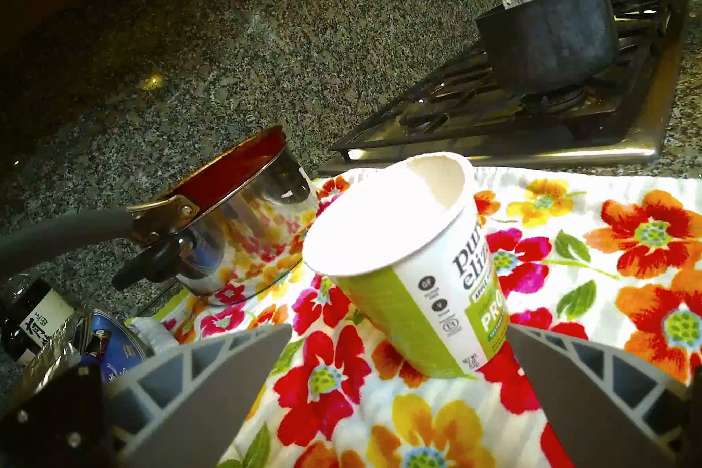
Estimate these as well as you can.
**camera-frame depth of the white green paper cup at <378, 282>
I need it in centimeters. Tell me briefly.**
12.6 centimetres from the camera.

